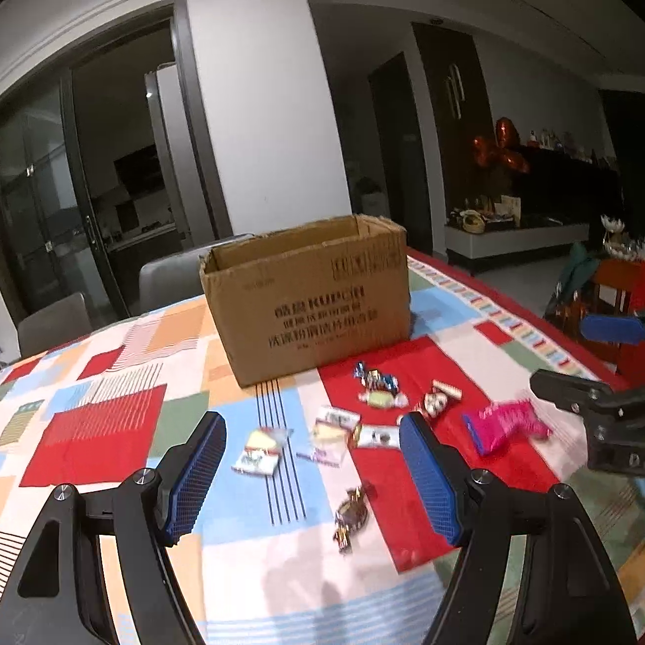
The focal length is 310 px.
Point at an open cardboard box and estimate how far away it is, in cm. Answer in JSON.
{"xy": [311, 298], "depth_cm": 33.2}
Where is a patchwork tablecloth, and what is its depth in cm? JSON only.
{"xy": [108, 427], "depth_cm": 34.3}
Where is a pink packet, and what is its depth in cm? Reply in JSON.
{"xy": [504, 427], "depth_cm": 21.6}
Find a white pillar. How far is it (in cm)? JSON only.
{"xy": [262, 124], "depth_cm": 114.8}
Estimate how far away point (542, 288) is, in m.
1.892
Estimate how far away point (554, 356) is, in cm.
29.9
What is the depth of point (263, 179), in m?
1.283
